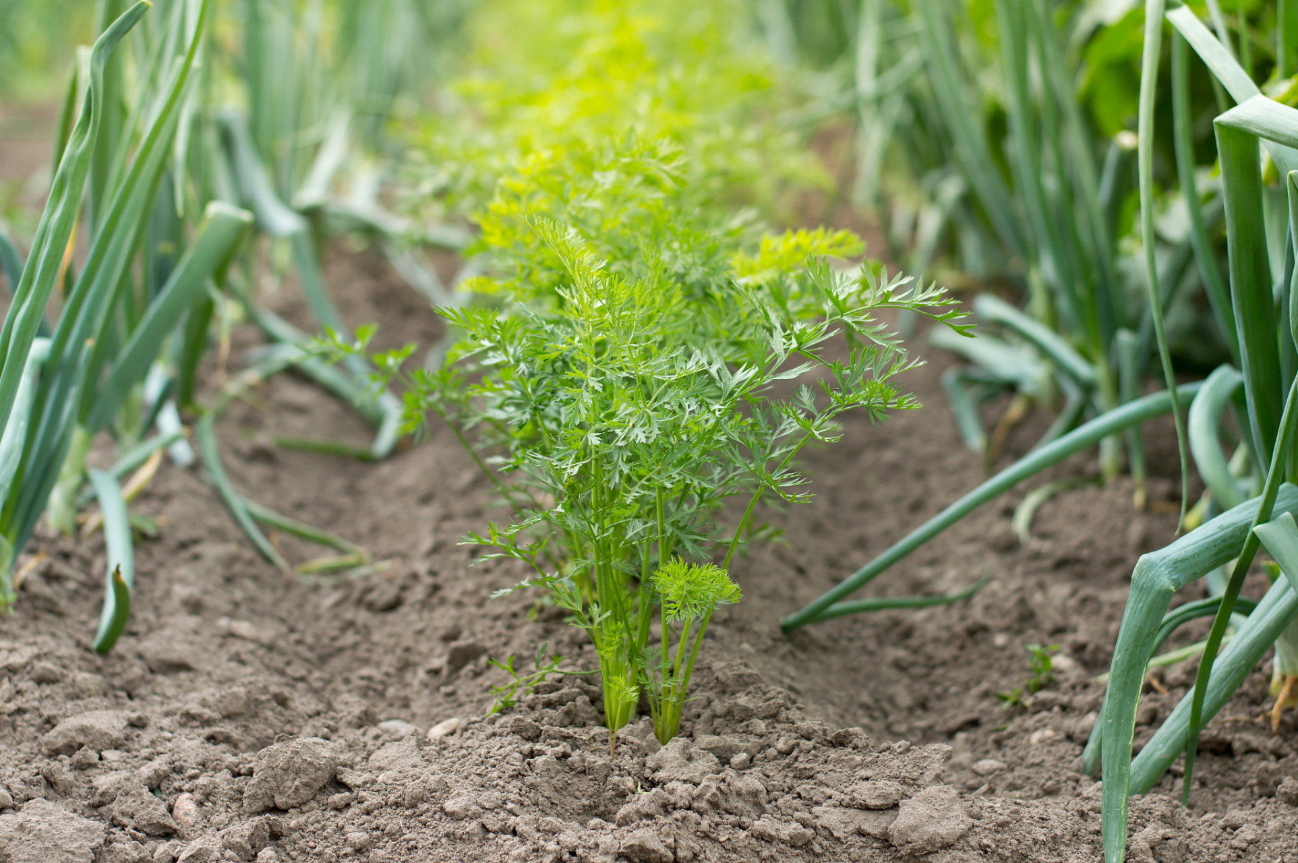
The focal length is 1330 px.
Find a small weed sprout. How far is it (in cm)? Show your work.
Pixel: (524, 680)
Edge pixels: (484, 714), (562, 657)
Size in the image = sqrt((562 - 484)^2 + (714 - 657)^2) = 97 px
True size ≈ 4.4 cm
Distance from the camera = focal length * true size / size in the image = 1330 * 4.4 / 97 = 60.3 cm
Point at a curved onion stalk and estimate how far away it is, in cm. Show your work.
Pixel: (990, 492)
Edge pixels: (780, 624), (1197, 383)
Size in the image = sqrt((1197 - 780)^2 + (624 - 383)^2) = 482 px
True size ≈ 23.8 cm
Distance from the camera = focal length * true size / size in the image = 1330 * 23.8 / 482 = 65.7 cm
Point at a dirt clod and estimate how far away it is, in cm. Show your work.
Pixel: (290, 774)
Edge pixels: (244, 802), (332, 748)
Size in the image = sqrt((332 - 244)^2 + (802 - 748)^2) = 103 px
True size ≈ 4.5 cm
Distance from the camera = focal length * true size / size in the image = 1330 * 4.5 / 103 = 58.1 cm
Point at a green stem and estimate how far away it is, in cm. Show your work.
Pixel: (754, 503)
Edge pixels: (722, 569), (808, 432)
Size in the image = sqrt((808 - 722)^2 + (569 - 432)^2) = 162 px
True size ≈ 6.7 cm
Distance from the camera = focal length * true size / size in the image = 1330 * 6.7 / 162 = 55.0 cm
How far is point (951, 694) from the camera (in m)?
0.71
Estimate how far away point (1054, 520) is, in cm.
84.0
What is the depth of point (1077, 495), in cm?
85.4
